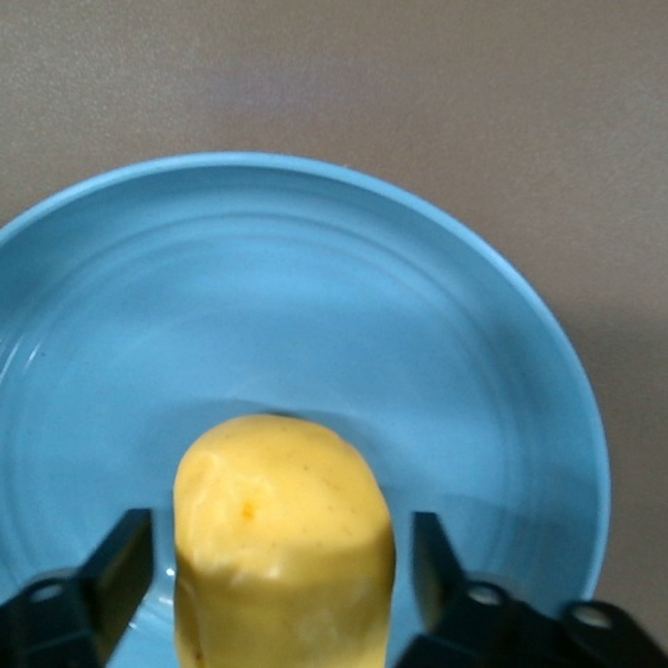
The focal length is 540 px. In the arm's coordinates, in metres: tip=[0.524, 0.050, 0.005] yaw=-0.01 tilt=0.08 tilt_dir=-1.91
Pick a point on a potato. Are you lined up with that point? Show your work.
Potato: at (283, 536)
Spot straight below the gripper: (286, 532)
Error right in the picture ≈ 0.002 m
Error up in the picture ≈ 0.020 m
Picture right, in the arm's axes = (cos(yaw), sin(yaw)) = (cos(-0.01), sin(-0.01)) = (1.000, -0.010)
Picture up, in the arm's axes = (-sin(yaw), cos(yaw)) = (0.010, 1.000)
Move = error right × picture right + error up × picture up = 0.002 × (1.000, -0.010) + 0.020 × (0.010, 1.000) = (0.002, 0.020) m
New position = tip + move = (0.524, 0.050) + (0.002, 0.020) = (0.526, 0.070) m
Distance to move = √(0.002² + 0.020²) = 0.02010 m
Lined up (within 0.02 m)? 0.02010 ≥ 0.02, so no
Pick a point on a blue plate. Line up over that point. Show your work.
Blue plate: at (251, 292)
Spot straight below the gripper: (286, 532)
Error right in the picture ≈ -0.009 m
Error up in the picture ≈ 0.073 m
Picture right, in the arm's axes = (cos(yaw), sin(yaw)) = (cos(-0.01), sin(-0.01)) = (1.000, -0.010)
Picture up, in the arm's axes = (-sin(yaw), cos(yaw)) = (0.010, 1.000)
Move = error right × picture right + error up × picture up = -0.009 × (1.000, -0.010) + 0.073 × (0.010, 1.000) = (-0.008, 0.073) m
New position = tip + move = (0.524, 0.050) + (-0.008, 0.073) = (0.516, 0.123) m
Distance to move = √((-0.008)² + 0.073²) = 0.073 m
Already lined up (within 0.02 m)? 0.073 ≥ 0.02, so no
